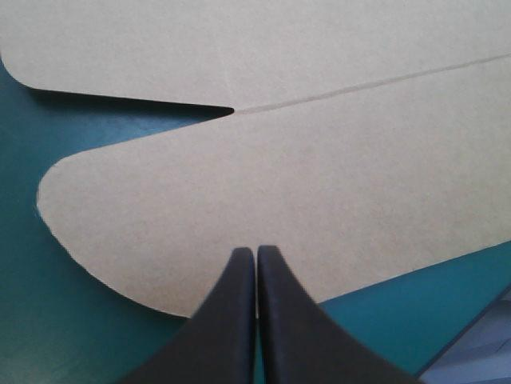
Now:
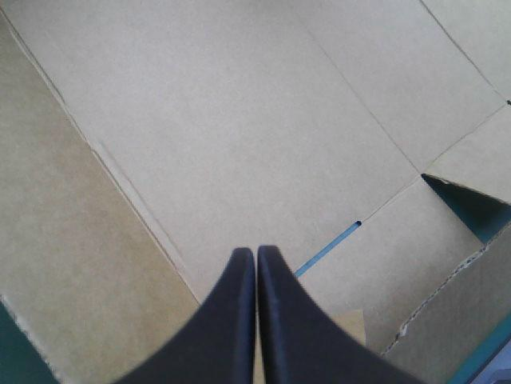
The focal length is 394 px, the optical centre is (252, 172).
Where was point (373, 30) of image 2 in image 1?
out of view
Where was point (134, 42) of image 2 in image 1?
out of view
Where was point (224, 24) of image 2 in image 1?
out of view
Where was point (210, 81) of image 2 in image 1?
out of view
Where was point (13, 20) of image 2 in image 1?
out of view
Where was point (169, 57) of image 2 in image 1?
out of view
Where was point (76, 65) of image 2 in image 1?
out of view
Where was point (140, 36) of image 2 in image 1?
out of view
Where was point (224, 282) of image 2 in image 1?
on the gripper
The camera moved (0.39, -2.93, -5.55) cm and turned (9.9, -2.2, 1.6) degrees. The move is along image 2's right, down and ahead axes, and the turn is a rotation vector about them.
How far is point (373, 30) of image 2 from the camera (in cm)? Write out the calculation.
Match in image 1: out of view, so can't triangulate
Depth by eye ≈ 33.0 cm
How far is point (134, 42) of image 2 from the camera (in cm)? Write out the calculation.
Match in image 1: out of view, so can't triangulate
Depth by eye ≈ 30.7 cm
